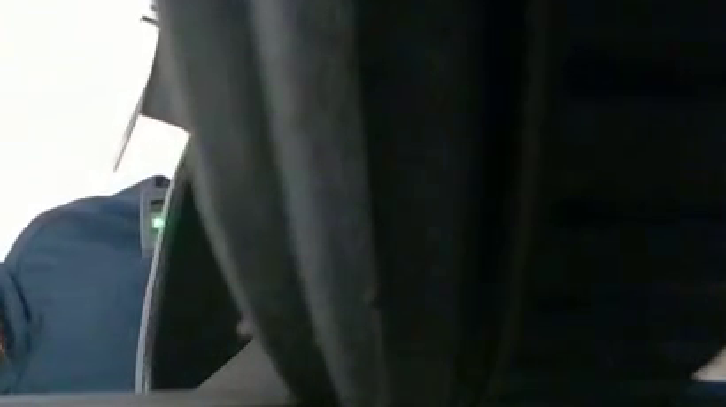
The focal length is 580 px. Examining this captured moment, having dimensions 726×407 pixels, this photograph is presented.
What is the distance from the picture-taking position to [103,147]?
3069mm

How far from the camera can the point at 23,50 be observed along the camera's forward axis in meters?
3.25

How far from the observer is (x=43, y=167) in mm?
2979

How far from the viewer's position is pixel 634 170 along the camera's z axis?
48mm

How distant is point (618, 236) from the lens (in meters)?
0.05

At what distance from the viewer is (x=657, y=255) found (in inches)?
1.99
